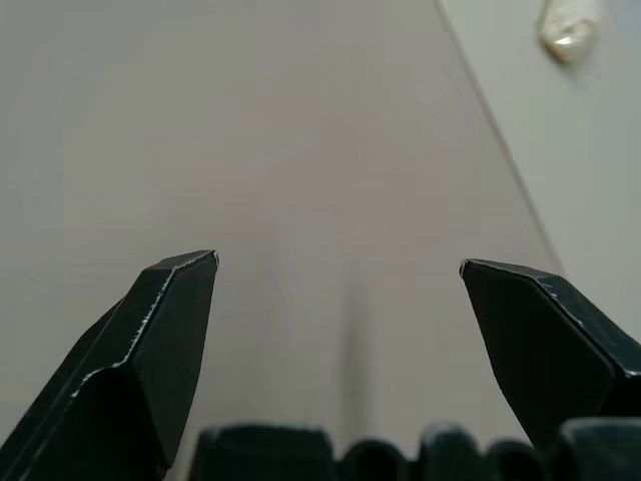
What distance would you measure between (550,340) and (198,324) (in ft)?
0.224

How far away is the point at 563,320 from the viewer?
64mm

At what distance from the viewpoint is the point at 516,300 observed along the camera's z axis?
0.076m

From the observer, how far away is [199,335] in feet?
0.284

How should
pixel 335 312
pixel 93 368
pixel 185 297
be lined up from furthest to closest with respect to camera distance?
pixel 335 312
pixel 185 297
pixel 93 368

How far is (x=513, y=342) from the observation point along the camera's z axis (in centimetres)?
7.7

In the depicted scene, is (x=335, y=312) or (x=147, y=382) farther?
(x=335, y=312)

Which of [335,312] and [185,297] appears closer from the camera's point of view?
[185,297]

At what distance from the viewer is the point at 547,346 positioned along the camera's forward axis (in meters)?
0.067

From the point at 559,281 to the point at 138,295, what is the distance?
0.249ft

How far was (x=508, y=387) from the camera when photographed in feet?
0.258

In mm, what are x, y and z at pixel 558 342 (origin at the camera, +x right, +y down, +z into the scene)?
(41, 17, 65)

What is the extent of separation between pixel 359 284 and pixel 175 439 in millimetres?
114

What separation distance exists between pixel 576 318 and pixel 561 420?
1.7 centimetres

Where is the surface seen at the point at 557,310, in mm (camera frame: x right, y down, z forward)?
(41, 12, 65)

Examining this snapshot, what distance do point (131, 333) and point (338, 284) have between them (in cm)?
11.5

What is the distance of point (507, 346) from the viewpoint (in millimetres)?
79

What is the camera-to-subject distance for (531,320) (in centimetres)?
7.1

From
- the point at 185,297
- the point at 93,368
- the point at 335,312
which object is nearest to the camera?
the point at 93,368

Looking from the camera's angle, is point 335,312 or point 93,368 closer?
point 93,368

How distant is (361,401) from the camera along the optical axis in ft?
0.498

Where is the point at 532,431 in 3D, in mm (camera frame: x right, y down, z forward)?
(40, 35, 71)

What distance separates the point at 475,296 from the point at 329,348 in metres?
0.074
